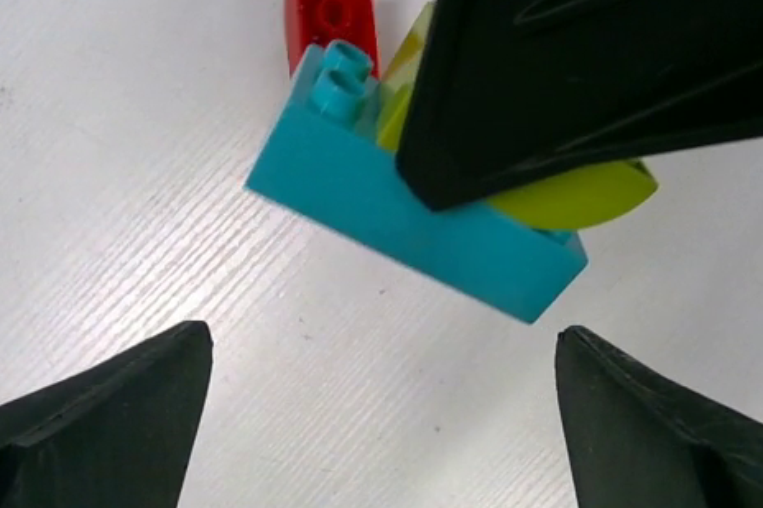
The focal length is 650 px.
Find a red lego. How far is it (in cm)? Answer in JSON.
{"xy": [329, 7], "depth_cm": 24.3}
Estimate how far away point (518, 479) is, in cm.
27.2
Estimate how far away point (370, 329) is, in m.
0.274
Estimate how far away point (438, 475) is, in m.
0.273
